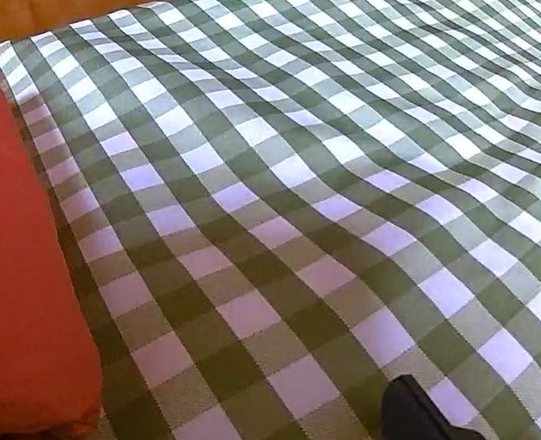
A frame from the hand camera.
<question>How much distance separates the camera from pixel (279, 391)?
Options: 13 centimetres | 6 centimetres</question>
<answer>13 centimetres</answer>
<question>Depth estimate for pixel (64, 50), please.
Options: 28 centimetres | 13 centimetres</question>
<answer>28 centimetres</answer>
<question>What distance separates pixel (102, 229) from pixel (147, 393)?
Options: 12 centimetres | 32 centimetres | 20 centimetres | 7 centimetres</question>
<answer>7 centimetres</answer>
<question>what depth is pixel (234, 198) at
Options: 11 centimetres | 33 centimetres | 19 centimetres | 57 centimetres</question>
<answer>19 centimetres</answer>
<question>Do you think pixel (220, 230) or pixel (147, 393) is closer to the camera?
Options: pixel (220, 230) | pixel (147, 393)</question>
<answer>pixel (147, 393)</answer>
